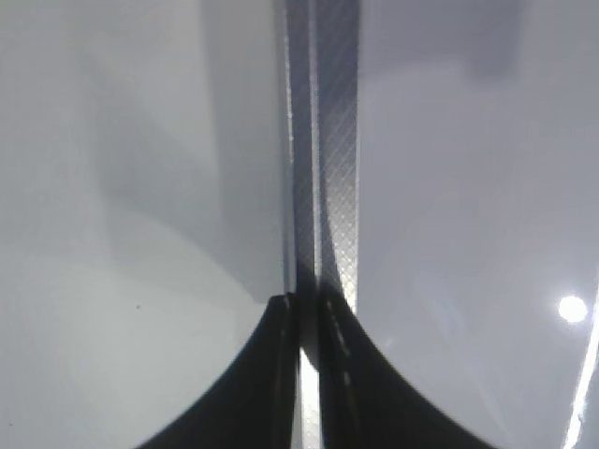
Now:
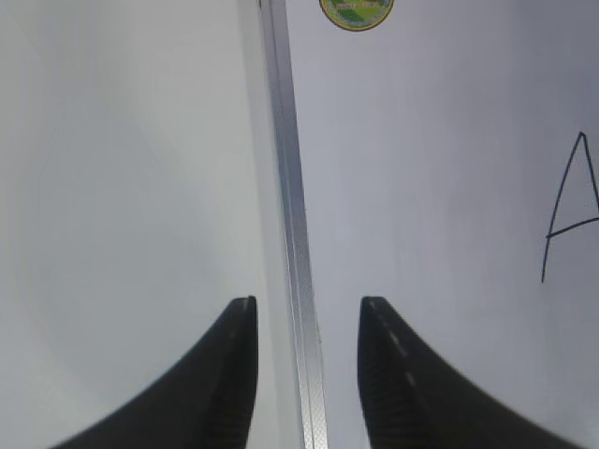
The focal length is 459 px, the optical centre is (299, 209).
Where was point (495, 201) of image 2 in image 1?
out of view
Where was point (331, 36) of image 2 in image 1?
out of view
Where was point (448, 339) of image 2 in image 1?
out of view
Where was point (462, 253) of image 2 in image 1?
out of view
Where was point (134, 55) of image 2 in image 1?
out of view
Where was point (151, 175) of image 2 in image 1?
out of view
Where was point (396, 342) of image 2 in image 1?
on the gripper
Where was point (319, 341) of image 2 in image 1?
out of view
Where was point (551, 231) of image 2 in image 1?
out of view
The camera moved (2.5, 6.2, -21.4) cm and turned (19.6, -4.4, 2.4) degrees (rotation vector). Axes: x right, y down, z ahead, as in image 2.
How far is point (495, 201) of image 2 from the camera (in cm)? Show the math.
Match in image 1: out of view, so can't triangulate
Estimated depth ≈ 34.1 cm
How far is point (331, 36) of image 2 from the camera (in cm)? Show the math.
Match in image 1: out of view, so can't triangulate
Estimated depth ≈ 32.6 cm
